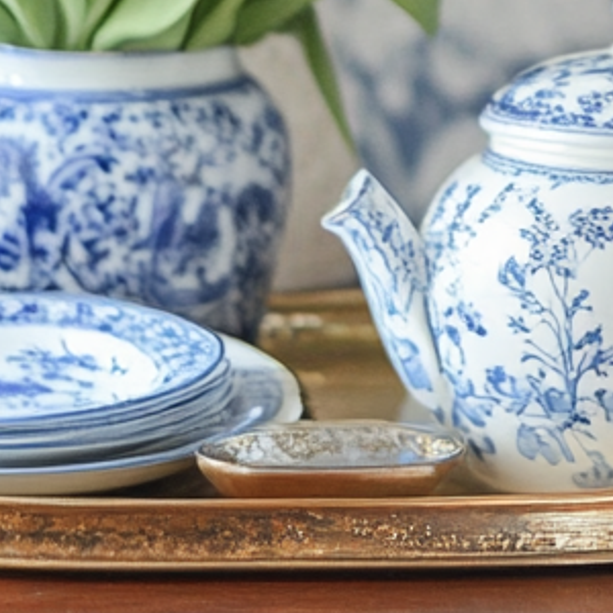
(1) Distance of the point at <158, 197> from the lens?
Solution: The range from the camera to the point at <158, 197> is 1.60 metres.
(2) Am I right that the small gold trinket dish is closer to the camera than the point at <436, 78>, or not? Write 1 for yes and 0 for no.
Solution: 1
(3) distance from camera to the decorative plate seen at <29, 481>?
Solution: The camera is separated from the decorative plate seen at <29, 481> by 1.49 metres.
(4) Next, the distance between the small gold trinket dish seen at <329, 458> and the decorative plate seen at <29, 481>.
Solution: A straight line from the small gold trinket dish seen at <329, 458> to the decorative plate seen at <29, 481> would be 0.11 metres long.
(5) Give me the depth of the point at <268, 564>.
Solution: The depth of the point at <268, 564> is 1.49 metres.
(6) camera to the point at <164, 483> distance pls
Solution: From the lens, the point at <164, 483> is about 1.54 metres away.
